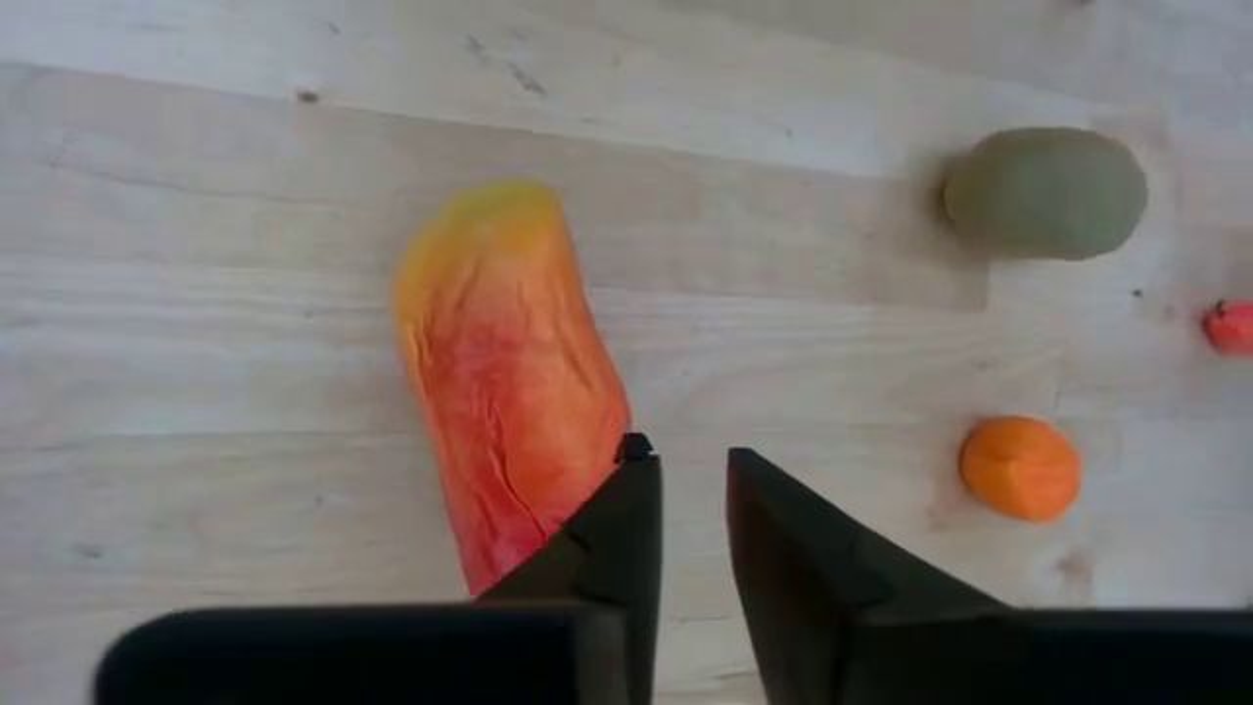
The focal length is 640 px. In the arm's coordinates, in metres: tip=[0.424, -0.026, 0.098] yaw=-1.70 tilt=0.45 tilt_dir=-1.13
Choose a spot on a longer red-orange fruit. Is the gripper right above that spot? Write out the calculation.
Longer red-orange fruit: at (515, 382)
Spot straight below the gripper: (592, 413)
Error right in the image ≈ -0.019 m
Error up in the image ≈ 0.009 m
Image right, in the arm's axes = (cos(yaw), sin(yaw)) = (cos(-1.70), sin(-1.70)) = (-0.129, -0.992)
Image up, in the arm's axes = (-sin(yaw), cos(yaw)) = (0.992, -0.129)
Move = error right × image right + error up × image up = -0.019 × (-0.129, -0.992) + 0.009 × (0.992, -0.129) = (0.011, 0.018) m
Goal = tip + move = (0.424, -0.026) + (0.011, 0.018) = (0.435, -0.008) m
Length of the move = √(0.011² + 0.018²) = 0.021 m
Lined up (within 0.02 m)? 0.021 ≥ 0.02, so no
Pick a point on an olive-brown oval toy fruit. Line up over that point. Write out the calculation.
Olive-brown oval toy fruit: at (1046, 188)
Spot straight below the gripper: (592, 413)
Error right in the image ≈ 0.171 m
Error up in the image ≈ 0.066 m
Image right, in the arm's axes = (cos(yaw), sin(yaw)) = (cos(-1.70), sin(-1.70)) = (-0.129, -0.992)
Image up, in the arm's axes = (-sin(yaw), cos(yaw)) = (0.992, -0.129)
Move = error right × image right + error up × image up = 0.171 × (-0.129, -0.992) + 0.066 × (0.992, -0.129) = (0.043, -0.178) m
Goal = tip + move = (0.424, -0.026) + (0.043, -0.178) = (0.467, -0.204) m
Length of the move = √(0.043² + (-0.178)²) = 0.183 m
Lined up already (within 0.02 m)? 0.183 ≥ 0.02, so no
